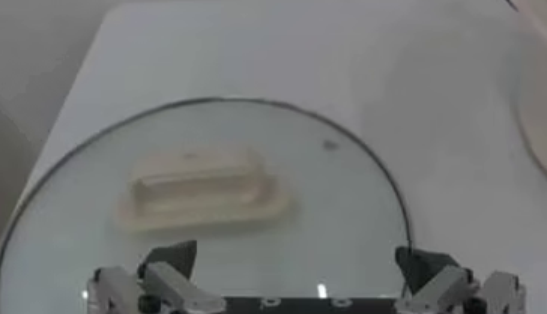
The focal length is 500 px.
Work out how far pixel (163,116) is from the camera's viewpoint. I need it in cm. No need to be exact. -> 43 cm from the camera.
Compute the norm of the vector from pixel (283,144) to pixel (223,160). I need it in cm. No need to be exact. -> Best guess: 10 cm.
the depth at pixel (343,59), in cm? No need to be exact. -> Somewhere near 48 cm.
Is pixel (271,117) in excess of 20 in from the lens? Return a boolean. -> false
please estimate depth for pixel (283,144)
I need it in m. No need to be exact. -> The depth is 0.39 m.
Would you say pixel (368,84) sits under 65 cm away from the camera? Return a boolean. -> true
